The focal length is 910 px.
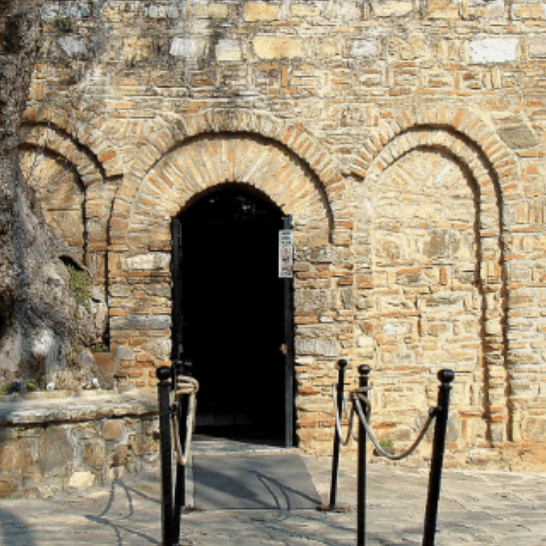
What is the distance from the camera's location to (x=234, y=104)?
801 cm

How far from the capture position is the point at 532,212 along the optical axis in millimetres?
8173

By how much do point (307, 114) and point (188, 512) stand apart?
146 inches

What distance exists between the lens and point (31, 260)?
7.08m

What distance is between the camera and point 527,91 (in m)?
8.23

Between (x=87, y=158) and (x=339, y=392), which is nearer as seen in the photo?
(x=339, y=392)

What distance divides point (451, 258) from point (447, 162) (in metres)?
0.86

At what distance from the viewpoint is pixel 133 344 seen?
7814mm

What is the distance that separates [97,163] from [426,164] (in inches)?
115

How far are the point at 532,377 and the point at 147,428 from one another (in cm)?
344

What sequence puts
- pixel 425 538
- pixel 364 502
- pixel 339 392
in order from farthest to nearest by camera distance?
pixel 339 392 → pixel 364 502 → pixel 425 538

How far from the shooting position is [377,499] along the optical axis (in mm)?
6429

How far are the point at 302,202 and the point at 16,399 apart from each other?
3.00 meters

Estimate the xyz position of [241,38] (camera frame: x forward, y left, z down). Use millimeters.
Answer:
(8054, 281, -2059)

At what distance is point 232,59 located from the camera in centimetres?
805

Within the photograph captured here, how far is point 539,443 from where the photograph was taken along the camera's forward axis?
26.4 feet

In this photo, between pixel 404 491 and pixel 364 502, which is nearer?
pixel 364 502

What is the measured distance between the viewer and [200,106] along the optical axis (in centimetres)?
797

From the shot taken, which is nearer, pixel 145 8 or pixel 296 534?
pixel 296 534

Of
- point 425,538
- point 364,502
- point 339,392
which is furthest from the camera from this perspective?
point 339,392

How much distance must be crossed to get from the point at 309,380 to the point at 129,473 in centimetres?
188

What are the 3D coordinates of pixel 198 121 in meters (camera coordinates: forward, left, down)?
(7.92, 0.65, -1.32)

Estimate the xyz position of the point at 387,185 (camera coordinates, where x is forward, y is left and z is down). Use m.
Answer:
(8.19, -1.02, -0.78)
